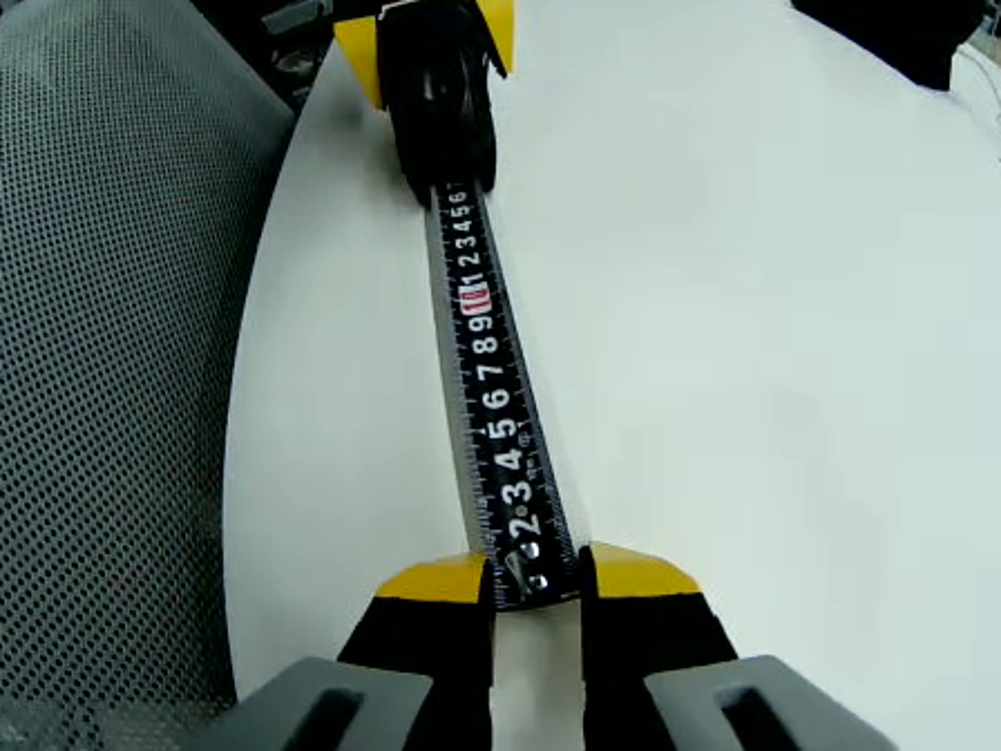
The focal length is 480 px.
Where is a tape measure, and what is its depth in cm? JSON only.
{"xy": [503, 468], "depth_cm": 13.2}
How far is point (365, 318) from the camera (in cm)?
18.0
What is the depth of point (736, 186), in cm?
21.2
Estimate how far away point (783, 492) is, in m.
0.129
